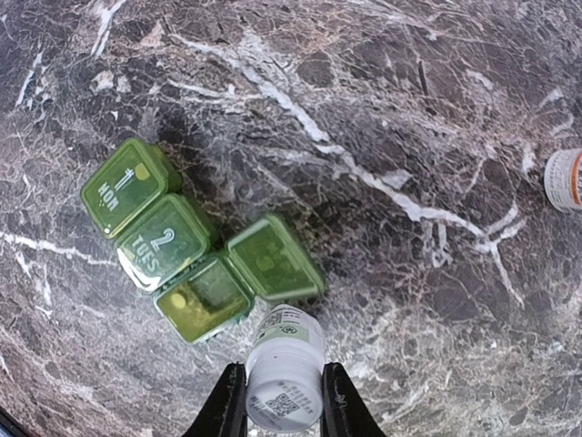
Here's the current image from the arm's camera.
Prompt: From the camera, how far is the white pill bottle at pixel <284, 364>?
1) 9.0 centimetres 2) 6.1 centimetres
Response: 1

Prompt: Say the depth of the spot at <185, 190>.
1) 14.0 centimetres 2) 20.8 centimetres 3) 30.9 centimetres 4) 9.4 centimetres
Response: 1

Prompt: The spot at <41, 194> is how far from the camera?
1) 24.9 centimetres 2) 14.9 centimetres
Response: 2

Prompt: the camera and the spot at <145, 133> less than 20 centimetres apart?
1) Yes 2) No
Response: 1

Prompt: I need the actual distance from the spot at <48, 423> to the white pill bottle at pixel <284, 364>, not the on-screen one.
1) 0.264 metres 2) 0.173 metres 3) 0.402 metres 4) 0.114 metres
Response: 1

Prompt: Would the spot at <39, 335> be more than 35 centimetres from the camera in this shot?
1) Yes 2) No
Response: 2

